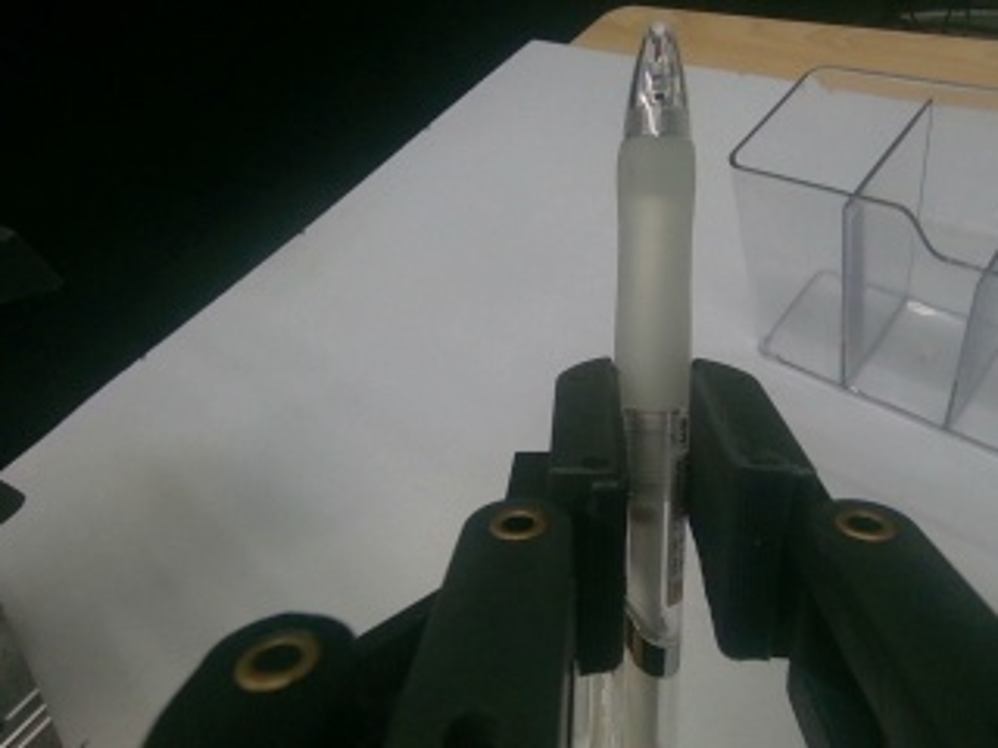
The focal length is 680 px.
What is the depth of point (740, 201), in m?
0.23
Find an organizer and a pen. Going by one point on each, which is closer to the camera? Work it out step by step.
Organizer: pixel (977, 222), depth ≈ 23.8 cm
Pen: pixel (656, 160), depth ≈ 8.0 cm
Comparison: 8.0 < 23.8
Answer: pen
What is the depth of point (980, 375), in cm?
22.0
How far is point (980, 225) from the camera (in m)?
0.24
